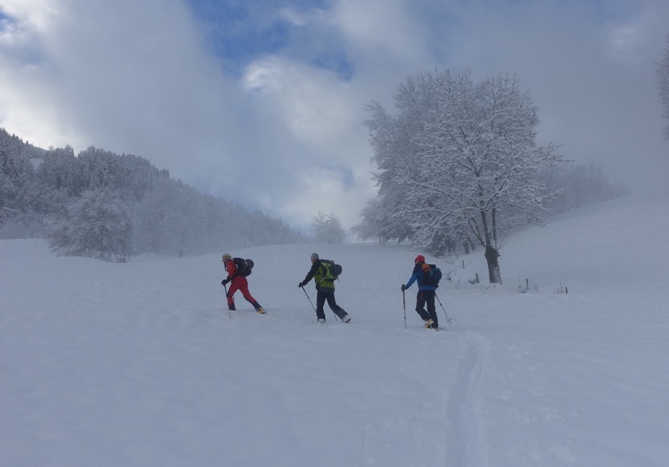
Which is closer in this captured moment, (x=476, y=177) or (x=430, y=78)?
(x=476, y=177)

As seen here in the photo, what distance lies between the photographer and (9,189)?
219ft

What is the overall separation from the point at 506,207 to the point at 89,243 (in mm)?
40899

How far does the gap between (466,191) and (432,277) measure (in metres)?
8.38

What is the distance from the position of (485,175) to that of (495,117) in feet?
11.0

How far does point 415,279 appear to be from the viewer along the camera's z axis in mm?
9220

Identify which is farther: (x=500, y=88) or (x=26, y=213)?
(x=26, y=213)

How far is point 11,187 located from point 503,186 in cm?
8622

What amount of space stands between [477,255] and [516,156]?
1117cm

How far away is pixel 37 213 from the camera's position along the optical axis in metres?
72.4

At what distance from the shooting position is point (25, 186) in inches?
2834

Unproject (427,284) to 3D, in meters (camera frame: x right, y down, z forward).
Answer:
(2.36, 1.29, 8.91)

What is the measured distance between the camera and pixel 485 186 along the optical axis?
52.2 feet

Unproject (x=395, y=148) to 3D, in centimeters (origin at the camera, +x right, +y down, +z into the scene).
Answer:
(505, -700, 2913)

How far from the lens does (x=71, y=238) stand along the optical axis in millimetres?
38246

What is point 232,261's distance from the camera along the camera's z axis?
10023 mm

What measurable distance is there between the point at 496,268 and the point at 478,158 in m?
5.03

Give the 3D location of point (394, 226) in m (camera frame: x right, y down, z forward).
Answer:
(5.09, -0.59, 29.64)

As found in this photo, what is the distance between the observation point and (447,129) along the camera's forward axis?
1695 centimetres

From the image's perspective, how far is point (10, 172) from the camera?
70861mm

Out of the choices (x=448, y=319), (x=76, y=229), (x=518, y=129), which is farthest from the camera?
(x=76, y=229)

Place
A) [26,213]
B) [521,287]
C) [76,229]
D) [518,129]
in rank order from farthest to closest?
[26,213] → [76,229] → [518,129] → [521,287]

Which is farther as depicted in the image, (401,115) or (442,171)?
(401,115)
